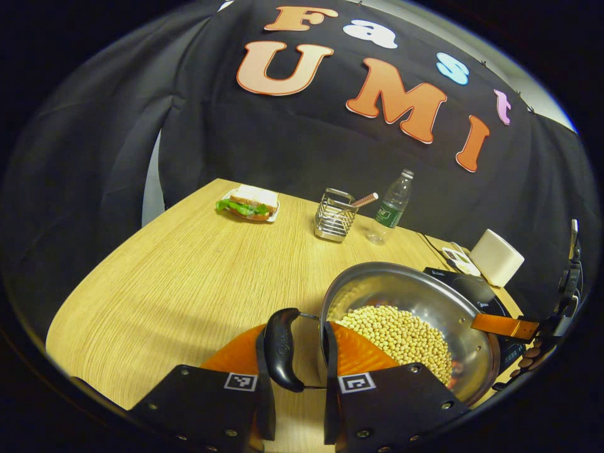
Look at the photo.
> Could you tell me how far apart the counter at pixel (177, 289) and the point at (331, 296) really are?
18 centimetres
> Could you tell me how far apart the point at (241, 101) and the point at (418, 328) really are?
84 centimetres
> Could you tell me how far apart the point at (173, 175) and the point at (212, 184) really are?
25 centimetres
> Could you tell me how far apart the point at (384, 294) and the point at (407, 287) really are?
4 centimetres
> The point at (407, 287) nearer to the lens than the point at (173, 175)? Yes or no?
yes
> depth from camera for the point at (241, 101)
Around 56 centimetres.
